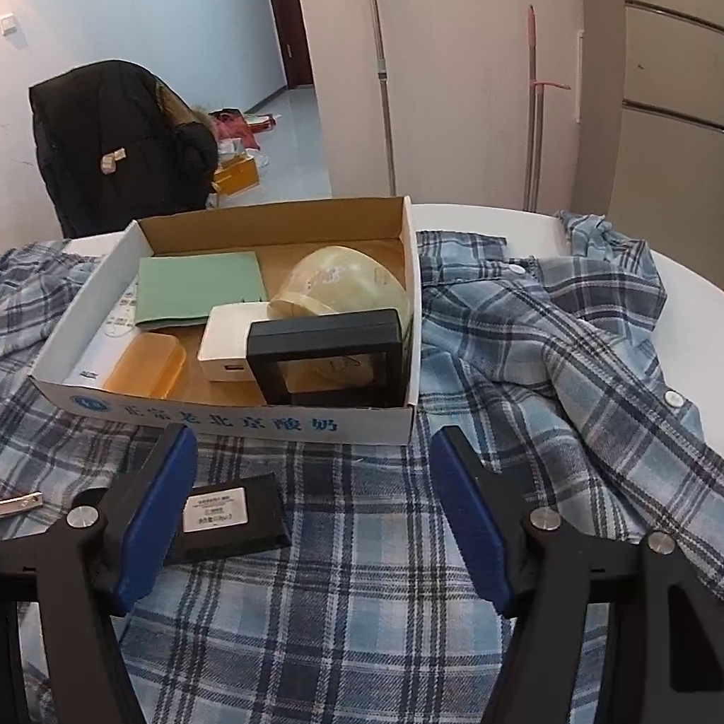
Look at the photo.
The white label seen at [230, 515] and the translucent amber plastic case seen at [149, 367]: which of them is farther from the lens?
the translucent amber plastic case

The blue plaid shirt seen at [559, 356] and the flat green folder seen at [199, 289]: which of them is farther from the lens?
the flat green folder

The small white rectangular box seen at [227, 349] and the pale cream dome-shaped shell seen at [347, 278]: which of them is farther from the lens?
the small white rectangular box

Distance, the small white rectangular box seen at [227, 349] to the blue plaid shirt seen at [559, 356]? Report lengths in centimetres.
approximately 18.7 cm

